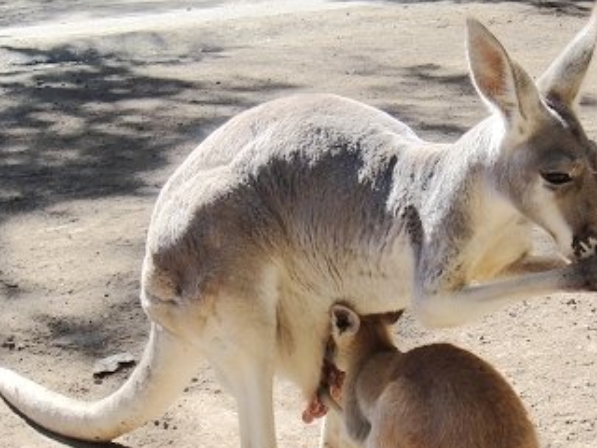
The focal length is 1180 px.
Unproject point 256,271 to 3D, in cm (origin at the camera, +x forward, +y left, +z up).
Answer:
(293, 10, -12)

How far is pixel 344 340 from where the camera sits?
9.86ft

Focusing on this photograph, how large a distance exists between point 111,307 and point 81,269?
1.53ft

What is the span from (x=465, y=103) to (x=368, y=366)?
5019 mm

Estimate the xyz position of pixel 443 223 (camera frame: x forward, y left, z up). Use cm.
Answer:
(271, -33, 0)

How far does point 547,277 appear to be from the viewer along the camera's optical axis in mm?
2448

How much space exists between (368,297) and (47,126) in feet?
17.8

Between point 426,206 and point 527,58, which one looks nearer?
point 426,206

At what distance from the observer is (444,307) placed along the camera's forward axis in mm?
2645

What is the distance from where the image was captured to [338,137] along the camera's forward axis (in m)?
3.05

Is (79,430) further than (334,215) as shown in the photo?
Yes

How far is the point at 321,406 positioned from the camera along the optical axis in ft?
10.3

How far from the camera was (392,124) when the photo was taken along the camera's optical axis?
3177 mm

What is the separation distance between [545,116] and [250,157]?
0.82 metres

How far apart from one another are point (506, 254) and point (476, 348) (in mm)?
1337

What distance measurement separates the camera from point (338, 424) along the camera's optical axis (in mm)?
3359

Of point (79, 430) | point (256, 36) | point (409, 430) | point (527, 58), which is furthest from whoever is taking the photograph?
point (256, 36)

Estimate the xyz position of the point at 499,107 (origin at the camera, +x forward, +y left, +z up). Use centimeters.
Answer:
(261, -44, 26)

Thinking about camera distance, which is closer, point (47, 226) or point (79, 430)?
point (79, 430)

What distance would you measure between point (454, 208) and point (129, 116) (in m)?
5.63

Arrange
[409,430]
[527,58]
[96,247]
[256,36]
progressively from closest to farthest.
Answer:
[409,430]
[96,247]
[527,58]
[256,36]

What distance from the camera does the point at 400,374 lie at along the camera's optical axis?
8.85 feet

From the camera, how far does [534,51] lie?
9.79m
